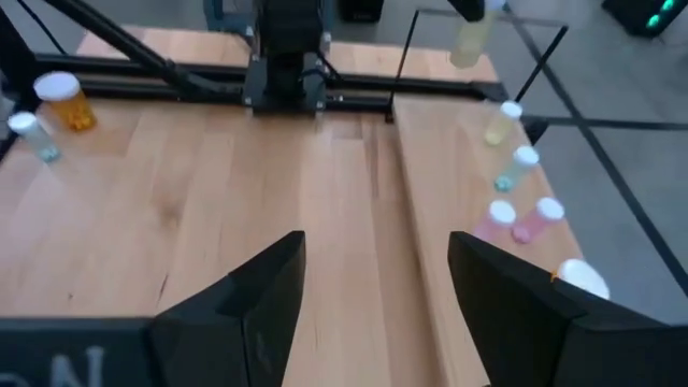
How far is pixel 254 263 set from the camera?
8.2 centimetres

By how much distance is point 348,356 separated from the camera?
352mm

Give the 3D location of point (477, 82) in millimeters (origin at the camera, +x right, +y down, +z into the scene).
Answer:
(239, -190, 612)

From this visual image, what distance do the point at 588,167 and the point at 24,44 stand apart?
6.963 feet

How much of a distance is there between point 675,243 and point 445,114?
5.615ft

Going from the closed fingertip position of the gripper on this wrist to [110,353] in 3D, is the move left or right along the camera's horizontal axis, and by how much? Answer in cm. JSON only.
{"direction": "left", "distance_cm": 3.5}

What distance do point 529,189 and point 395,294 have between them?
22.6 centimetres

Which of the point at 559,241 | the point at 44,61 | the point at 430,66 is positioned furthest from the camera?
the point at 430,66

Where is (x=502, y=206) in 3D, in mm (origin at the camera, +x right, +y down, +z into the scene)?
(163, 18, 353)

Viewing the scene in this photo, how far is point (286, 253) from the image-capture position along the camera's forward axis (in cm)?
8.8

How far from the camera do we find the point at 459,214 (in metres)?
0.417

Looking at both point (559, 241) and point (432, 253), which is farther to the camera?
point (559, 241)

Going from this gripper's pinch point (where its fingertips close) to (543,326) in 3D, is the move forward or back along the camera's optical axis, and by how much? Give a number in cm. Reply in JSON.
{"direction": "back", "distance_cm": 4.7}

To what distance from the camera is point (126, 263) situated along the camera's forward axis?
0.380m

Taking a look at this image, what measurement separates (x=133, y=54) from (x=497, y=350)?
1.789 feet

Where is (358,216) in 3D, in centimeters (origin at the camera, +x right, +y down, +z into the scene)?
(2.0, 3.5, 45.1)

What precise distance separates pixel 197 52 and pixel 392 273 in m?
0.504

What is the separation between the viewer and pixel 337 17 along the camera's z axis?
7.315 feet

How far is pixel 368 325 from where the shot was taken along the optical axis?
37.2cm

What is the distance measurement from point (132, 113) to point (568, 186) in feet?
5.935

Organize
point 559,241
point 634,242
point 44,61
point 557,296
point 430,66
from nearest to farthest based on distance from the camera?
point 557,296 → point 559,241 → point 44,61 → point 430,66 → point 634,242

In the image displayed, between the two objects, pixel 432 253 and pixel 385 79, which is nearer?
pixel 432 253

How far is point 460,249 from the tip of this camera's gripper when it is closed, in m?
0.026

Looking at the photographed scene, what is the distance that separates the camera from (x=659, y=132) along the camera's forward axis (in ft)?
6.524

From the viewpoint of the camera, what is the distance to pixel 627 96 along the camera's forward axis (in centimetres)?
217.0

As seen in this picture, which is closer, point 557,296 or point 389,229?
point 557,296

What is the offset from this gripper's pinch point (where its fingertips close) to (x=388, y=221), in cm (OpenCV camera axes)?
(4.9, 2.3, 34.1)
